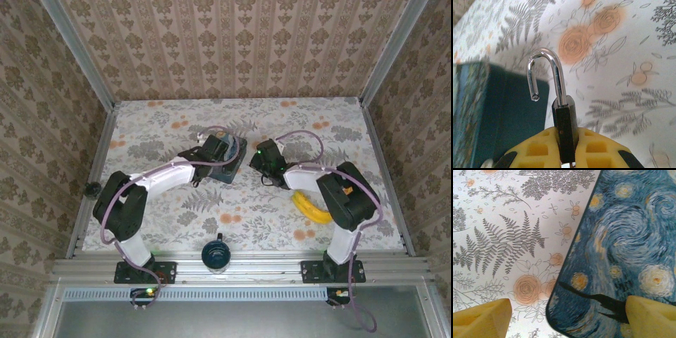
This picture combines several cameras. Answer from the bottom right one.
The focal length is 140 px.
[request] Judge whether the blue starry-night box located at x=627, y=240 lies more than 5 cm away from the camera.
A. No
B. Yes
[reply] B
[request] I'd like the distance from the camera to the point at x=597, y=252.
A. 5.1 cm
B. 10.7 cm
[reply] B
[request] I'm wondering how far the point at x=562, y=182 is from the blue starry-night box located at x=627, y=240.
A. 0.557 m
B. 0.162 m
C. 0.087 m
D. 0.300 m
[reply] B
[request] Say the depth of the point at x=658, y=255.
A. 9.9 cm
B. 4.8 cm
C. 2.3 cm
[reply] A
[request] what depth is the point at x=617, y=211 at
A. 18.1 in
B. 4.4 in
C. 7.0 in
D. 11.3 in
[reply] B
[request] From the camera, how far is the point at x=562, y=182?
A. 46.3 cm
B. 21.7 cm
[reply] B
